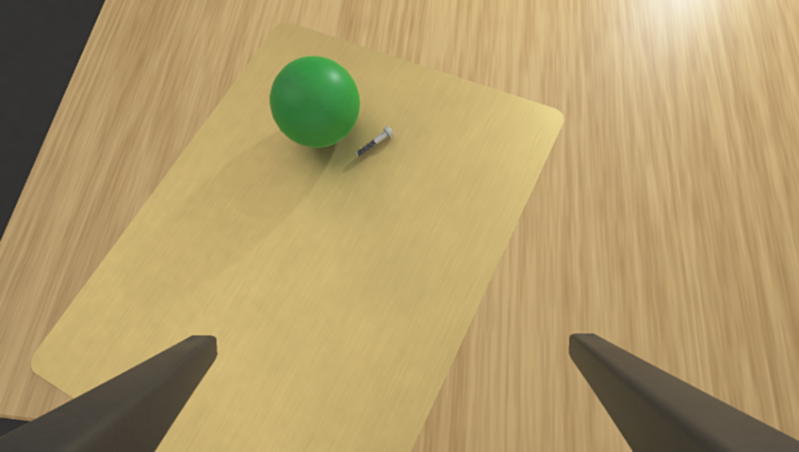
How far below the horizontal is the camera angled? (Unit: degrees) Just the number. 65
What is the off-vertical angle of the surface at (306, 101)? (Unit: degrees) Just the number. 54
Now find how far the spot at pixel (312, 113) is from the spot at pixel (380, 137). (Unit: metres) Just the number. 0.06
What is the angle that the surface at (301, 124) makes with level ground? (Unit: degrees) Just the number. 64
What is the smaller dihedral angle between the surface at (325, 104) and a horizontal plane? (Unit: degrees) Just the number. 49
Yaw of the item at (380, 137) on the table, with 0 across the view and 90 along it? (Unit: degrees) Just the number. 37
